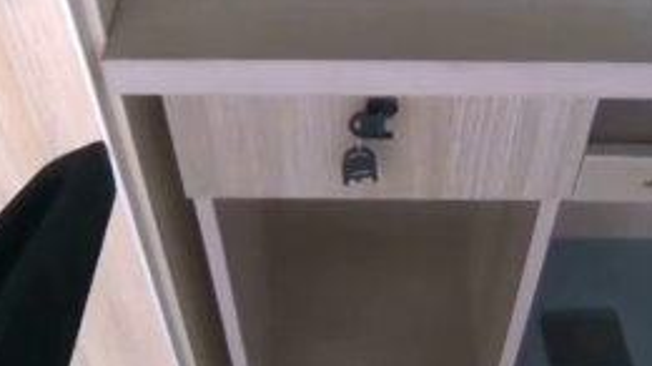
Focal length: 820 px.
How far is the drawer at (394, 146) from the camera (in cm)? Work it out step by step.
Physical size ≈ 29.3 cm
Edges: (176, 146), (585, 146)
Size in the image = 585 − 176 = 409 px
Depth = focal length × physical size / size in the image = 820 × 29.3 / 409 = 58.7 cm
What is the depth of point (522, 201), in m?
0.720
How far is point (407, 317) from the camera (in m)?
1.092
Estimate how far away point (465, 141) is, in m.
0.581
